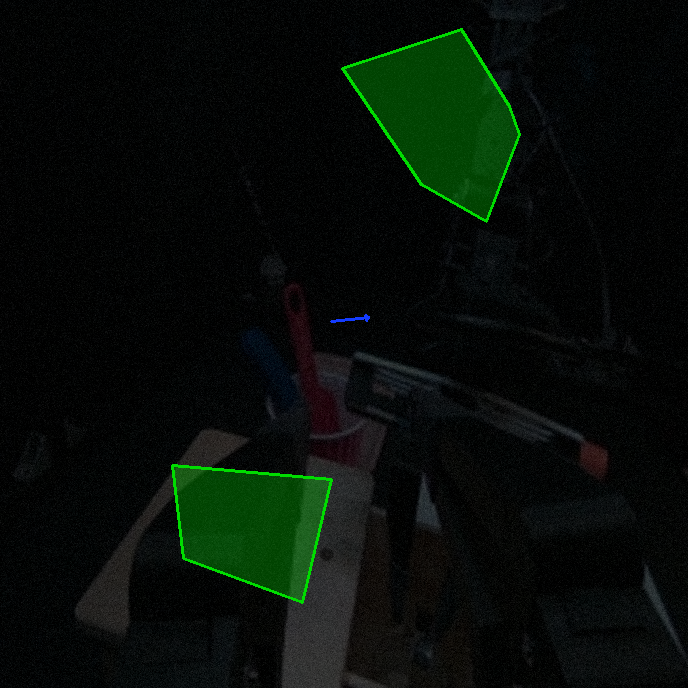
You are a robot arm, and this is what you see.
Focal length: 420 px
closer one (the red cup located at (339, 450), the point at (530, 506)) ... point at (530, 506)
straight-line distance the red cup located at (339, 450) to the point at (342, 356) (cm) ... 31
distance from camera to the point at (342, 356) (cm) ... 65
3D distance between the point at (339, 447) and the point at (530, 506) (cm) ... 28
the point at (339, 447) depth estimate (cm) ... 35
